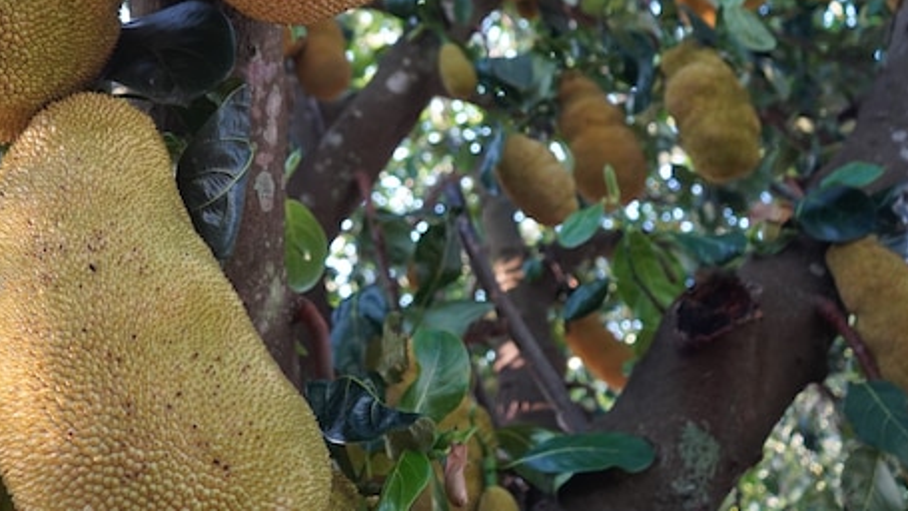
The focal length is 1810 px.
Q1. How far is the green leaf located at (218, 172) from me, looking through this camera (m)? No need to be exact.
A1. That's 1.8 m.

Q2. Along the viewing direction, how far away is pixel (192, 78) (m)? No need to be exact.
A2. Roughly 1.8 m.

Q3. Please report the distance between the lens and pixel (6, 388). Use m. No need to be exact.
A3. Depth: 1.6 m.

